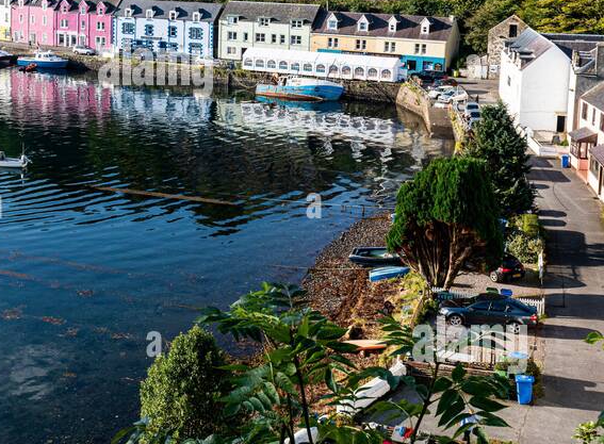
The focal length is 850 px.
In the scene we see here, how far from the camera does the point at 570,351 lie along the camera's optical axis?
22138 mm

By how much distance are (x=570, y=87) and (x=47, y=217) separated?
91.1 feet

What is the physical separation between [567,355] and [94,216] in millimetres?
20965

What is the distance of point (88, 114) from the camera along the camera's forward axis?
58.8 meters

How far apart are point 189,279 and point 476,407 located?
25884 millimetres

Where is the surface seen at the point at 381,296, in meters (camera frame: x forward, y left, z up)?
(28.40, -2.43, -2.31)

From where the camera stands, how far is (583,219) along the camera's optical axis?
33153mm

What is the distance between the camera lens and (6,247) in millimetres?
31282

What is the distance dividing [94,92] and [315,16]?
66.1ft

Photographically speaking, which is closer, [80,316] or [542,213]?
[80,316]

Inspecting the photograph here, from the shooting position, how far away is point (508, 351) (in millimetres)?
21311

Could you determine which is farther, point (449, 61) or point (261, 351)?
point (449, 61)

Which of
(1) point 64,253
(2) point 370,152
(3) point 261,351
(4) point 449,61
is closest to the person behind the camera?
(3) point 261,351

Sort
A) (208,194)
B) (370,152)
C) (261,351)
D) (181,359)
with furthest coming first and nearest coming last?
(370,152)
(208,194)
(261,351)
(181,359)

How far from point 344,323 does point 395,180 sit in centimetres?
2038

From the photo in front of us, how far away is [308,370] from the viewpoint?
3.90 meters

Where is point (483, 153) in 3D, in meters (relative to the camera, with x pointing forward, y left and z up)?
(31.68, -6.31, 2.51)

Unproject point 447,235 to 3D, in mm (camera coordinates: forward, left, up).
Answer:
(25748, -4086, -327)

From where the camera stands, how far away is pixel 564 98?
4686 centimetres

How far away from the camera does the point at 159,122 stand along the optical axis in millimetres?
57254

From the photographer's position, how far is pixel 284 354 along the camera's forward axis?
3.89m

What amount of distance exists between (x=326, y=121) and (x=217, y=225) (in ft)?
82.0

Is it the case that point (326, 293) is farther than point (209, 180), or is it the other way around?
point (209, 180)
